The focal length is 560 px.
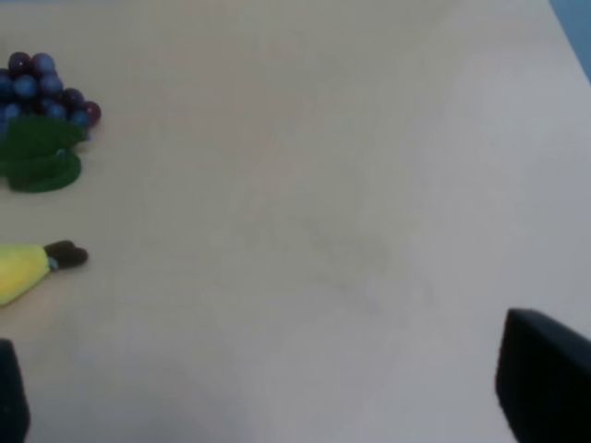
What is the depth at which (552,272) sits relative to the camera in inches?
16.40

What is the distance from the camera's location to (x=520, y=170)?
0.47m

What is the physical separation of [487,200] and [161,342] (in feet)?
0.89

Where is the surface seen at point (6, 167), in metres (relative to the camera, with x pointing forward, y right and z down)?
(0.435, -0.225, -0.050)

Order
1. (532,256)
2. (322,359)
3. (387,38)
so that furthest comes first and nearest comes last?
(387,38), (532,256), (322,359)

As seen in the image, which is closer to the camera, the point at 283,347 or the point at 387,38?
the point at 283,347

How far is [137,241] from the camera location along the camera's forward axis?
0.43 meters

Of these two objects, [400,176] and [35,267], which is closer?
[35,267]

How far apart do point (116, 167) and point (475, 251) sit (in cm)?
29.7

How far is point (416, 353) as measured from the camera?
38.0cm

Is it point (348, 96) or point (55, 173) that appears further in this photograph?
point (348, 96)

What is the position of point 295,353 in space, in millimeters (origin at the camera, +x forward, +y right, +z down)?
(381, -4, 80)

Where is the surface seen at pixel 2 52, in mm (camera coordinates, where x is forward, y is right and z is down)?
(562, -294, -178)

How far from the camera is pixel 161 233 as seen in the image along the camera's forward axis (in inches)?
17.20

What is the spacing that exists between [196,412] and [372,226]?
0.617 feet

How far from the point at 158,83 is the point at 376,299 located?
0.972 feet

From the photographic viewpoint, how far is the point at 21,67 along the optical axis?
0.47 m

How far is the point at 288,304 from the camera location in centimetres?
40.2

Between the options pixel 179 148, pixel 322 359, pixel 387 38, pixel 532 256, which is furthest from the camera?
pixel 387 38

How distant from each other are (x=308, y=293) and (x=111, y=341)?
0.14 metres

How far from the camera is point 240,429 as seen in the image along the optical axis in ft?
1.16

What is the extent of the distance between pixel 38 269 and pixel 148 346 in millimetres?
95

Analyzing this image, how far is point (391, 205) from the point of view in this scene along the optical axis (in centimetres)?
45.2
